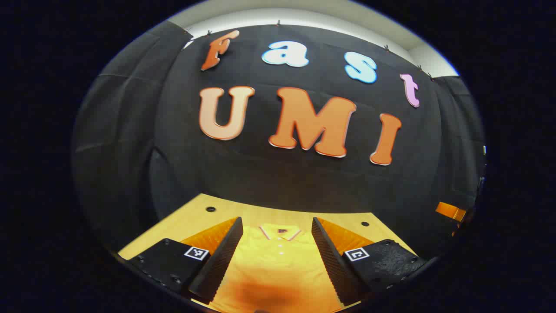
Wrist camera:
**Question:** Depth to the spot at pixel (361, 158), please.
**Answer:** approximately 21.5in

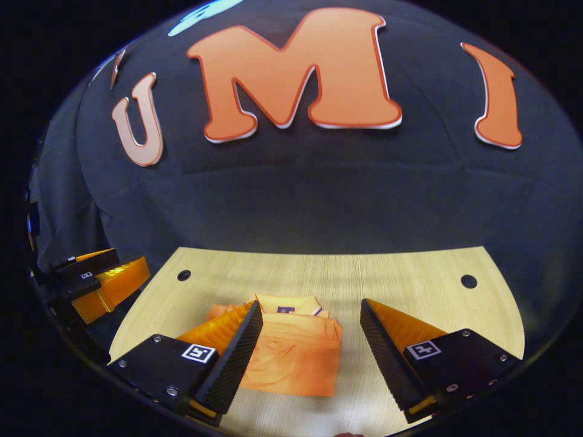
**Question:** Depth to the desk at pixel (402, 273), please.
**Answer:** approximately 16.1in

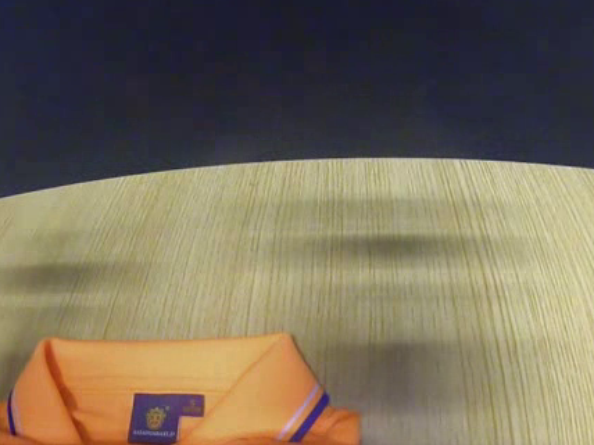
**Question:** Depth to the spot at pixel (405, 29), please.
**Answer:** approximately 8.7in

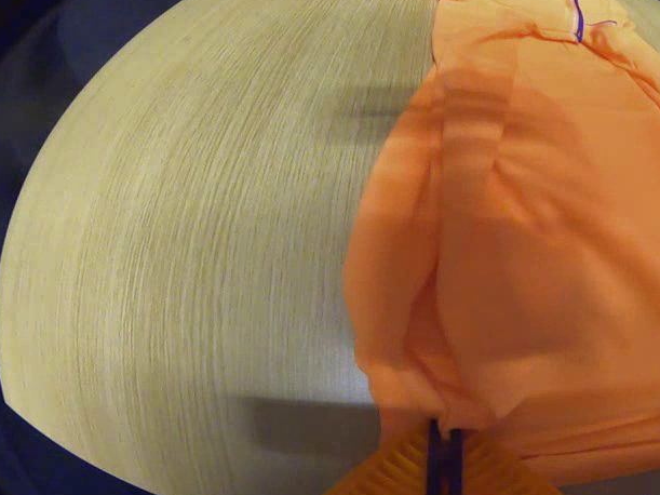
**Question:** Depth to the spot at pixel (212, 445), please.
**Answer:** approximately 5.7in

